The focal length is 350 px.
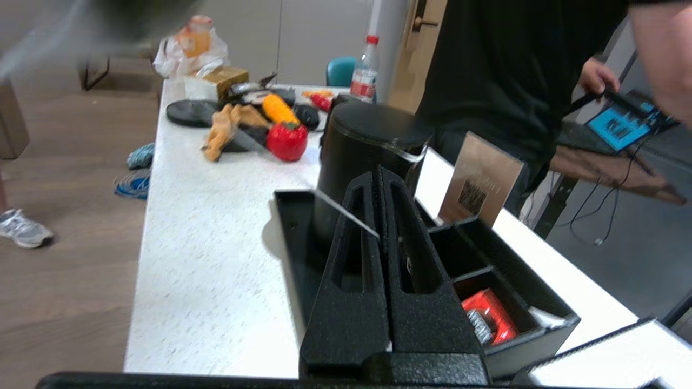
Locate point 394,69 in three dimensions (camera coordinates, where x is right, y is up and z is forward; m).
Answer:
(0.328, 0.875, 2.470)

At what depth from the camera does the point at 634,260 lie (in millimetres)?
1172

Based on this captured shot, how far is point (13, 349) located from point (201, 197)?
116.6 cm

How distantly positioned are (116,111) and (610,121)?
3.300 meters

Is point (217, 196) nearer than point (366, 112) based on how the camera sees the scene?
No

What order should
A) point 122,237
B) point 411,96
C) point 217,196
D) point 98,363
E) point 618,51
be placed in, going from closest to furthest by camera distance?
1. point 217,196
2. point 98,363
3. point 618,51
4. point 122,237
5. point 411,96

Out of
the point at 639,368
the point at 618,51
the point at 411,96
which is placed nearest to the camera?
the point at 639,368

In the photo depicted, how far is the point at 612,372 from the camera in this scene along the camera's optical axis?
19.9 centimetres

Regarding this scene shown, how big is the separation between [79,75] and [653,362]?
3.945 meters

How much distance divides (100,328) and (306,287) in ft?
4.022

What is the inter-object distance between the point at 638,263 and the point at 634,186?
16.84 inches

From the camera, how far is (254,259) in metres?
0.451

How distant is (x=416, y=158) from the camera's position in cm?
36.2

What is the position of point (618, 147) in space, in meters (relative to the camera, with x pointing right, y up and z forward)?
(0.829, 0.137, 1.060)

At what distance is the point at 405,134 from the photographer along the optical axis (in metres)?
0.376

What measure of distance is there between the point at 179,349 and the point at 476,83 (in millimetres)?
710

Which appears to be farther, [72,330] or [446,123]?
[72,330]

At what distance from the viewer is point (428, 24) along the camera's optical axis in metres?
2.211

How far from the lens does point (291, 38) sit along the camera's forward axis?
6.516 ft

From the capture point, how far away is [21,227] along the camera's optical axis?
58.30 inches

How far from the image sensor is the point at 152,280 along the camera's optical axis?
1.318ft

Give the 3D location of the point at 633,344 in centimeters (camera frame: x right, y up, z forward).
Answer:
(18.1, -9.7, 21.8)

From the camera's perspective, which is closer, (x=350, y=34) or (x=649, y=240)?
(x=649, y=240)
